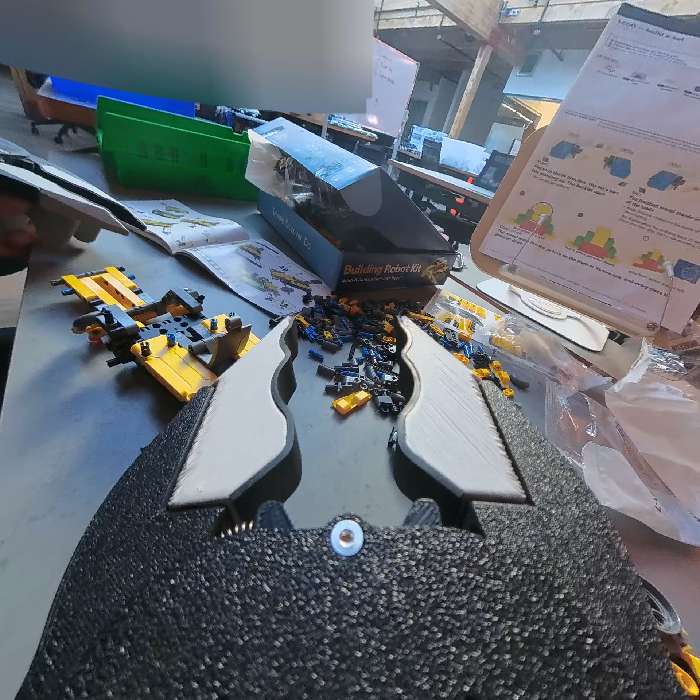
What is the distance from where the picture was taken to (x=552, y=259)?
0.433m

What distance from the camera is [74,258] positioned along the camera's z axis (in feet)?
1.014

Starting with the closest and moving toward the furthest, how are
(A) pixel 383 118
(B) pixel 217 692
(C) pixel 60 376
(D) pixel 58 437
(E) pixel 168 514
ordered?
(B) pixel 217 692, (E) pixel 168 514, (D) pixel 58 437, (C) pixel 60 376, (A) pixel 383 118

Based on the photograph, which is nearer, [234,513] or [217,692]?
[217,692]

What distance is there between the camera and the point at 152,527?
0.056m

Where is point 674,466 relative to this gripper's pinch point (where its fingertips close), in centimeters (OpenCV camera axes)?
(27.6, 11.3, 9.7)

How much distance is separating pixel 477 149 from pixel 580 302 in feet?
16.120

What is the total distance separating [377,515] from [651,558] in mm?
200

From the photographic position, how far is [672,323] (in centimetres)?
38.8

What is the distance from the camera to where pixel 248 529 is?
0.218ft

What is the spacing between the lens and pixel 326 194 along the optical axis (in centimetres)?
38.8

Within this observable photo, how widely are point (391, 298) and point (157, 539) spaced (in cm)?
40.7

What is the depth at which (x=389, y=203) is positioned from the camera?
357mm

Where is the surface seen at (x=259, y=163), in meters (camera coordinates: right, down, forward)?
(-0.141, -0.288, 0.454)

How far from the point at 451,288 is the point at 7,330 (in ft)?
1.993

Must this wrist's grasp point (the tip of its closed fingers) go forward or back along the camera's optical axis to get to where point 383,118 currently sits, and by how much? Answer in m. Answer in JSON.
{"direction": "forward", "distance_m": 2.812}

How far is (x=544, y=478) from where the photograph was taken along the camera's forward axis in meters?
0.066

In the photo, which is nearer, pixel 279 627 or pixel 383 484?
pixel 279 627

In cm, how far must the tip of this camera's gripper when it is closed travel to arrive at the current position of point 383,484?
11.6

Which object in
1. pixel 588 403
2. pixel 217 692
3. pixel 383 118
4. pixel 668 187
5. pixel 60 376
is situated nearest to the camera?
pixel 217 692

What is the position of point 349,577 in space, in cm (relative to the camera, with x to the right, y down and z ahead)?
(0.0, 3.6, 4.7)

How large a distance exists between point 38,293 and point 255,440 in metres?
0.315

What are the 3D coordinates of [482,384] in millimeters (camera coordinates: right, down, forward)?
(42, 11, 94)

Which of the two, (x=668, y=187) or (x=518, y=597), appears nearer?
(x=518, y=597)

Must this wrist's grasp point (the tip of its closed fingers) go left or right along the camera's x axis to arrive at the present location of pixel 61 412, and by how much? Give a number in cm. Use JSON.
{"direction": "left", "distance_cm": 17.7}

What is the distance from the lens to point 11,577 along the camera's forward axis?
12.2 cm

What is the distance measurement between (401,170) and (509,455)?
2685 mm
